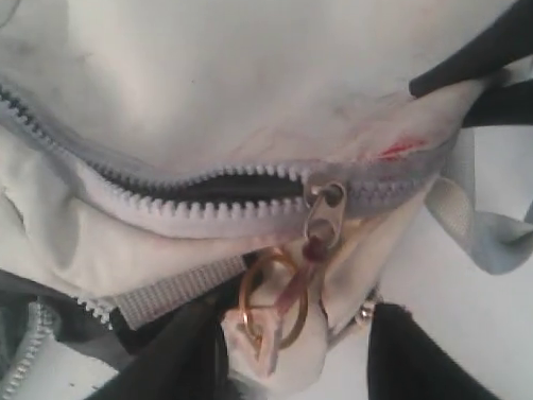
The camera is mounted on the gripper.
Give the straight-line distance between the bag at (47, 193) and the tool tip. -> ~84 mm
